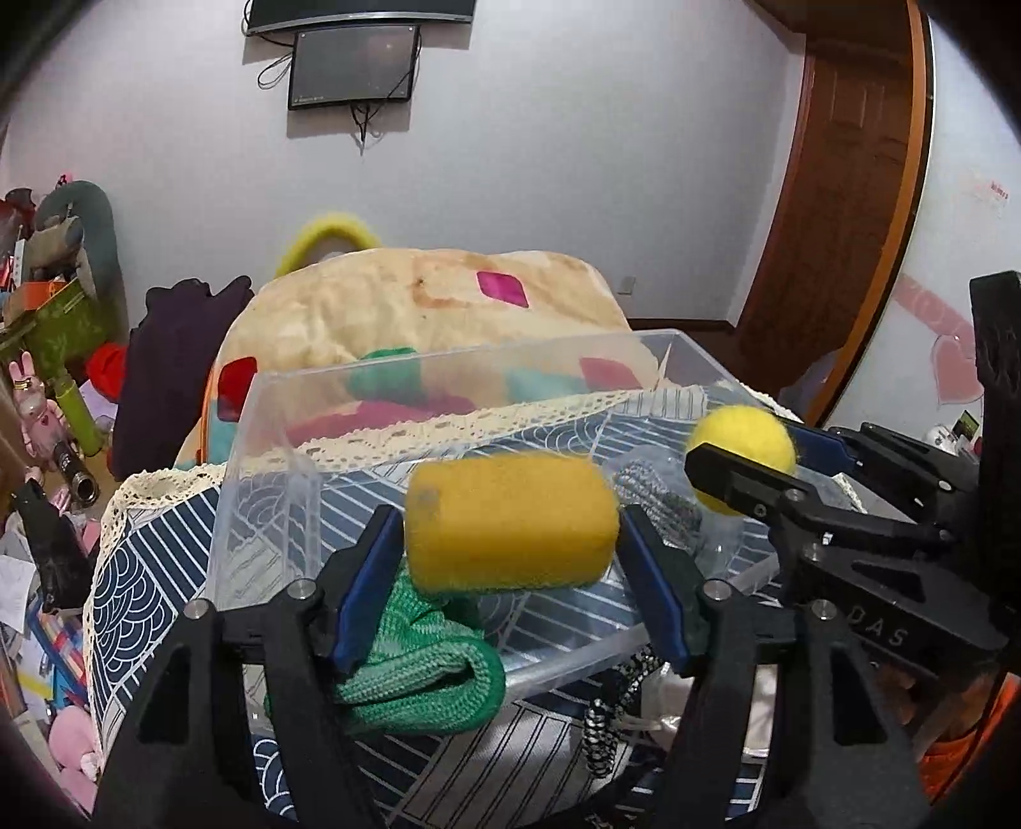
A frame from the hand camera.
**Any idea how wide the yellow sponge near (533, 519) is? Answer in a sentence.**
The yellow sponge near (533, 519) is roughly 3.9 centimeters across.

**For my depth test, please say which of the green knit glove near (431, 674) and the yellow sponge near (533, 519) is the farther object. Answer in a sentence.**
Of the green knit glove near (431, 674) and the yellow sponge near (533, 519), the one farther from the camera is the yellow sponge.

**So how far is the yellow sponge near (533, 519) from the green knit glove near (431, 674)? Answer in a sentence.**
The direct distance between the yellow sponge near (533, 519) and the green knit glove near (431, 674) works out to 4.8 centimeters.

